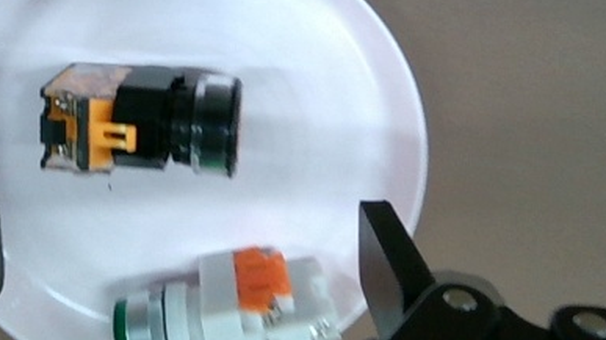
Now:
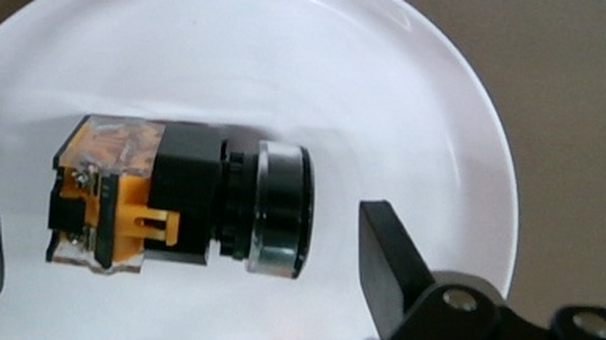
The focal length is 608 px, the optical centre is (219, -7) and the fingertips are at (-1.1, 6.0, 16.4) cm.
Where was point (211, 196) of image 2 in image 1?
[160, 114]
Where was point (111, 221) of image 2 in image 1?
[86, 135]
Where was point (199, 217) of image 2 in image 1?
[151, 129]
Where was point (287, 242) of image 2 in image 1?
[217, 148]
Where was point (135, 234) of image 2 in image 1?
[104, 144]
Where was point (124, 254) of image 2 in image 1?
[98, 160]
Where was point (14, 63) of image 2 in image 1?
[13, 25]
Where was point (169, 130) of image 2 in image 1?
[135, 71]
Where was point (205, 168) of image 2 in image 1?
[156, 94]
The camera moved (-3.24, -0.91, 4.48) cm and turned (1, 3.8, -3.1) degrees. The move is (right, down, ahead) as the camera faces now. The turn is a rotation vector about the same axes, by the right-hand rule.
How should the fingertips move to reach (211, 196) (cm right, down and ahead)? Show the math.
Same point in image 1: (160, 114)
Lens distortion: small
Corrected for the turn = (160, 114) rotated by (-1, -3.8, 3.1) degrees = (112, 122)
Shift in x = 112 - 211 = -99 px
Pixels from centre = 112 - 219 = -107 px
Depth = (focal length * move right - pixels from centre * move ahead) / shift = (608 * (-3.24) - (-107) * 4.48) / (-99) = (-1969.92 - (-479.36)) / (-99) = -1490.56 / (-99) = 15.1 cm
Right of the camera = (x - centre x) * depth / focal length = (211 - 219) * 15.1 / 608 = -0.2 cm
Down from the camera = (y - centre y) * depth / focal length = (196 - (-7)) * 15.1 / 608 = 5.0 cm
Offset = (right, down, depth) - fingertips = (-0.2, 5.0, 15.1) - (-1.1, 6.0, 16.4) = (0.9, -1.0, -1.3) cm
Between the fingers? maybe
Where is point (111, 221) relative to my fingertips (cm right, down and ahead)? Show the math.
Same point in image 1: (86, 135)
Lens distortion: small
Corrected for the turn = (86, 135) rotated by (-1, -3.8, 3.1) degrees = (34, 140)
Shift in y = 140 - 221 = -81 px
Pixels from centre = 140 - (-7) = 147 px
Depth = (focal length * move down - pixels from centre * move ahead) / shift = (608 * (-0.91) - 147 * 4.48) / (-81) = (-553.28 - 658.56) / (-81) = -1211.84 / (-81) = 15.0 cm
Right of the camera = (x - centre x) * depth / focal length = (111 - 219) * 15.0 / 608 = -2.7 cm
Down from the camera = (y - centre y) * depth / focal length = (221 - (-7)) * 15.0 / 608 = 5.6 cm
Offset = (right, down, depth) - fingertips = (-2.7, 5.6, 15.0) - (-1.1, 6.0, 16.4) = (-1.6, -0.4, -1.4) cm
Between the fingers? yes
